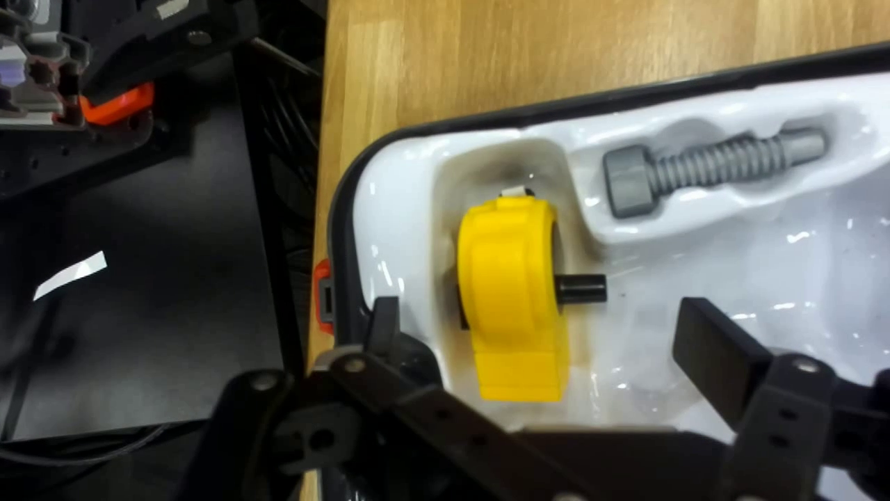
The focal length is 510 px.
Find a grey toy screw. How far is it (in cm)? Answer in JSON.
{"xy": [716, 166], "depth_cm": 13.1}
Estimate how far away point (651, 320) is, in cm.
16.5
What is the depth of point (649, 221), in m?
0.137
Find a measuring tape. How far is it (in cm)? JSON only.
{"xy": [511, 292], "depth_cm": 13.9}
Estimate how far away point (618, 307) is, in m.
0.167
